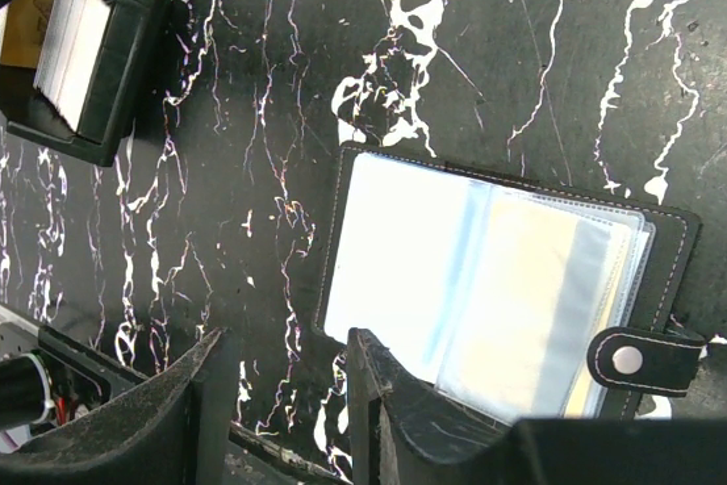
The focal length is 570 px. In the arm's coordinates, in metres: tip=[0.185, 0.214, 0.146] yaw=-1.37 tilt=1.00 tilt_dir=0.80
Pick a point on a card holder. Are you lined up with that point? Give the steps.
Card holder: pixel (422, 263)
Going straight down, the gripper lands at: (488, 290)
Gap right in the image ≈ -0.033 m
Gap up in the image ≈ 0.011 m
Image right, in the arm's axes = (cos(yaw), sin(yaw)) = (cos(-1.37), sin(-1.37)) = (0.199, -0.980)
Image up, in the arm's axes = (-sin(yaw), cos(yaw)) = (0.980, 0.199)
Move = gap right × image right + gap up × image up = -0.033 × (0.199, -0.980) + 0.011 × (0.980, 0.199) = (0.004, 0.035) m
New position = tip + move = (0.185, 0.214) + (0.004, 0.035) = (0.189, 0.249) m
Length of the move = √(0.004² + 0.035²) = 0.035 m
Lined up (within 0.02 m)? 0.035 ≥ 0.02, so no
